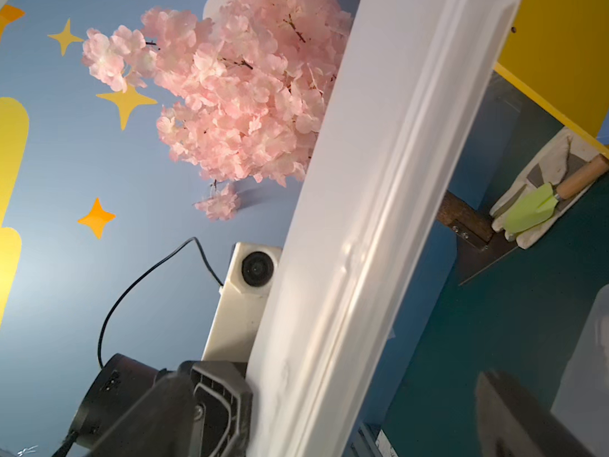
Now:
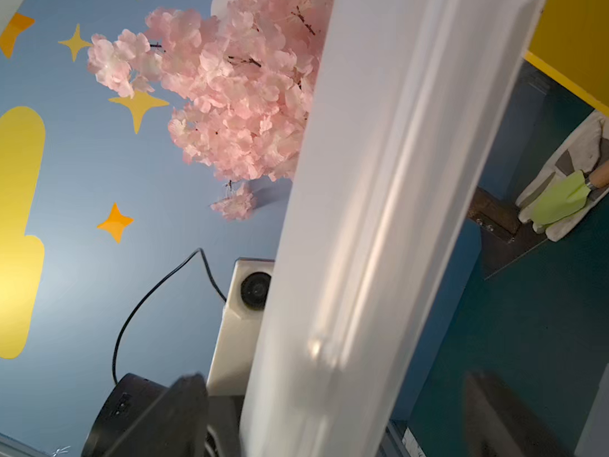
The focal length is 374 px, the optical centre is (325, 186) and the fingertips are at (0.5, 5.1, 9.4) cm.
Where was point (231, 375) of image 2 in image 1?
[229, 344]
